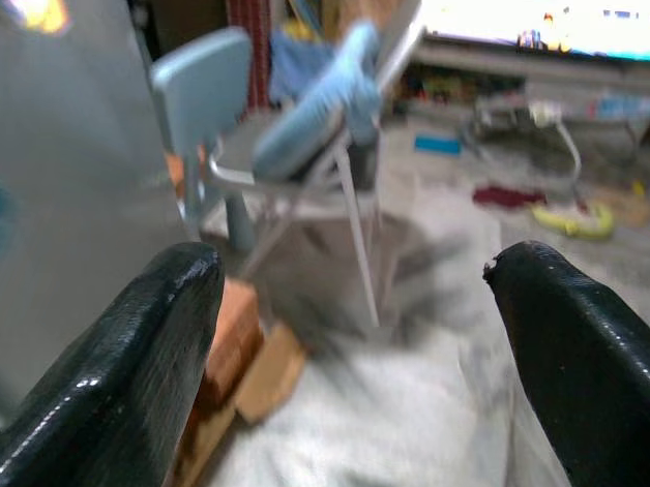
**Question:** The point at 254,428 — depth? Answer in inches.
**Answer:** 34.3

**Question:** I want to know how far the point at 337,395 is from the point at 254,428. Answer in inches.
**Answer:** 7.5

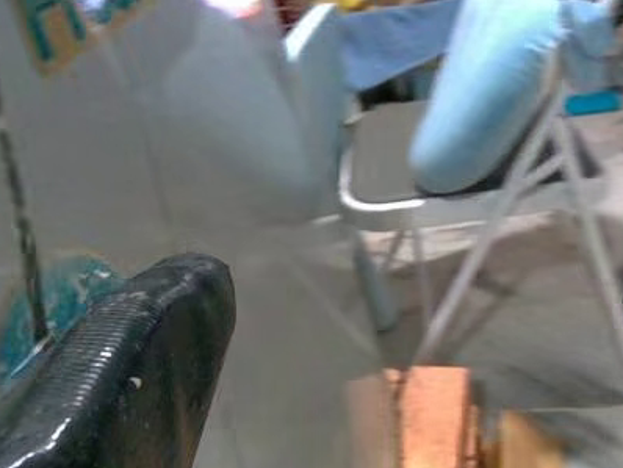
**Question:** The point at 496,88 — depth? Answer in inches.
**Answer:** 27.5

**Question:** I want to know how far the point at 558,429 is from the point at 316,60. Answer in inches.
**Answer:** 25.8

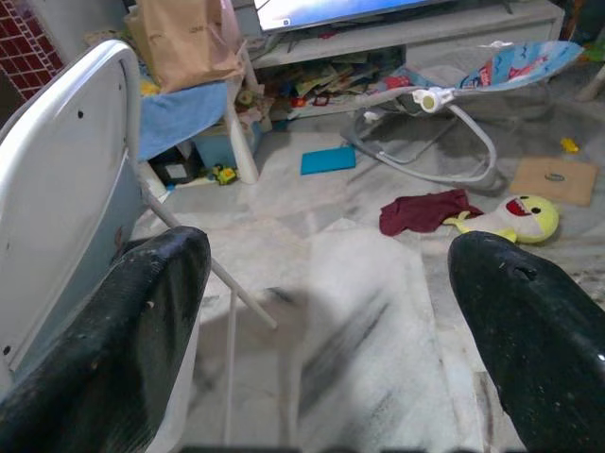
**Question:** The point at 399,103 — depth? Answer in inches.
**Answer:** 48.8

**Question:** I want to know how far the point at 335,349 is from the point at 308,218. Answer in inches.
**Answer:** 18.5

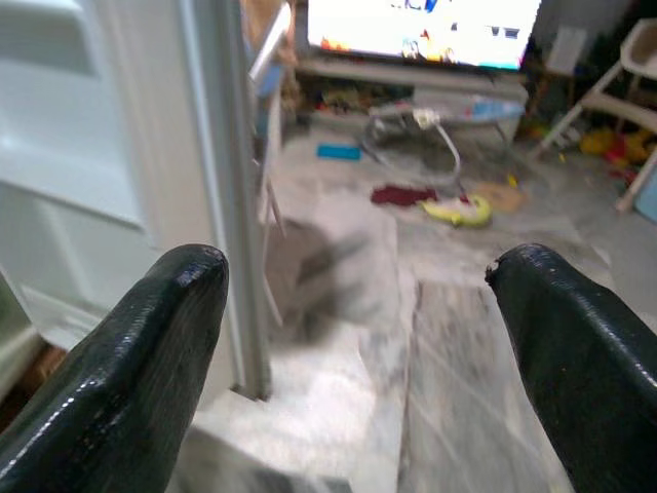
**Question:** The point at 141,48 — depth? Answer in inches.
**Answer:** 14.6

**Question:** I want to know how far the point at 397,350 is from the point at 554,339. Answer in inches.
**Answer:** 41.2

